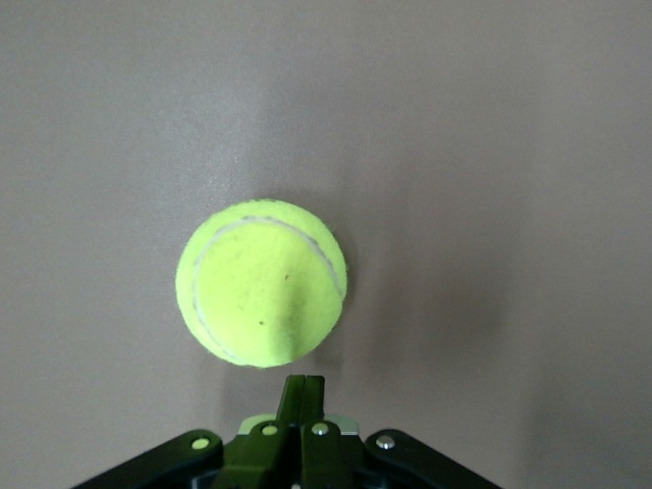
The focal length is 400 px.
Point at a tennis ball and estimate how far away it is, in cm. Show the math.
Pixel: (261, 270)
Edge pixels: (186, 321), (337, 245)
Apparent span = √((337 − 186)² + (321 − 245)²) = 169 px
True span ≈ 6.0 cm
Depth = focal length × true span ÷ apparent span = 400 × 6.0 ÷ 169 = 14.2 cm
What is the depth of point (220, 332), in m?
0.13
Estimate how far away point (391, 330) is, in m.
0.18
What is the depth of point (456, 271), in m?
0.18
